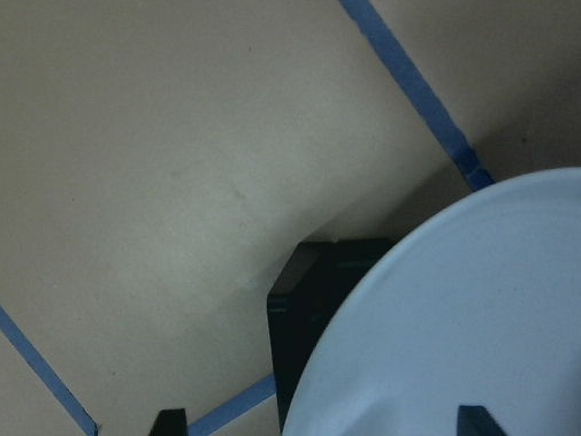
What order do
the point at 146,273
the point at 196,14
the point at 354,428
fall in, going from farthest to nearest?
the point at 146,273
the point at 196,14
the point at 354,428

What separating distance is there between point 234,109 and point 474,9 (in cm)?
10.2

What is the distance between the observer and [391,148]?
21.9cm

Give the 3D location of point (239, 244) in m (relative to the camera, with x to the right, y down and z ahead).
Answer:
(-0.023, 0.012, 0.239)

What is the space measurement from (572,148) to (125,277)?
0.201 metres

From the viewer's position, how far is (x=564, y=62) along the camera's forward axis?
8.01 inches

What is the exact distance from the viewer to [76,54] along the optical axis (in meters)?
0.235

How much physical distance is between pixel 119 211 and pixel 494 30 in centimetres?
17.6

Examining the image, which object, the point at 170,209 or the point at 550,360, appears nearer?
the point at 550,360

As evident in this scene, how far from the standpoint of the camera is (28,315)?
26.8 cm

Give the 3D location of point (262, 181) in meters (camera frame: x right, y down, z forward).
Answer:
(-0.012, -0.016, 0.231)

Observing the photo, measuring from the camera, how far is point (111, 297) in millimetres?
257

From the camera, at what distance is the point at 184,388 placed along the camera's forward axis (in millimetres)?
261

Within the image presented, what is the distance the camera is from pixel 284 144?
0.743 ft

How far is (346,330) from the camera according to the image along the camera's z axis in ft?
0.597

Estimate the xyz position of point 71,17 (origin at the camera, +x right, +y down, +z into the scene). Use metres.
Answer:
(-0.095, -0.087, 0.232)

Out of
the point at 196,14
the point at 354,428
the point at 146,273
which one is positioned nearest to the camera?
the point at 354,428

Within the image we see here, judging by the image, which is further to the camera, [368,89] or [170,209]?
[170,209]

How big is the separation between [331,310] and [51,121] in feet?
0.510

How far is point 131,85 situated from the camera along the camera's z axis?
233 mm

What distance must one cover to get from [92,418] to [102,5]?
20.3 cm

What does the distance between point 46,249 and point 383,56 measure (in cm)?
18.0
